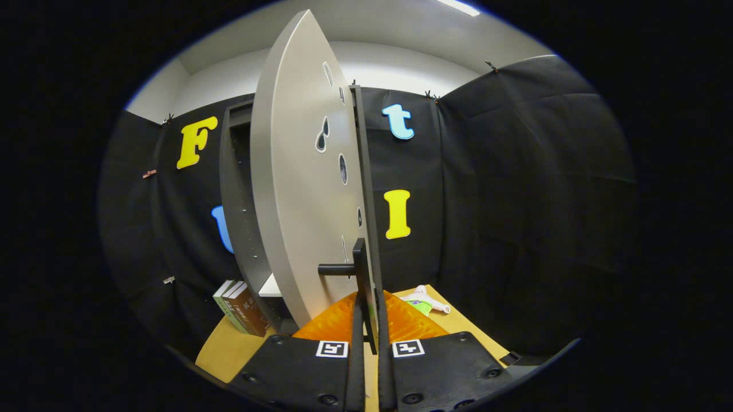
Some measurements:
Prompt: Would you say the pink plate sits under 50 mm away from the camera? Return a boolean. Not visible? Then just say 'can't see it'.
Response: can't see it

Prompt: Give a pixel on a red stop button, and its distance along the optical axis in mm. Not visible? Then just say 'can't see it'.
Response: can't see it

Prompt: At which pixel can you see the black bar handle, and how far away, in mm? Not visible? Then just say 'can't see it'.
Response: 359,266, 107 mm

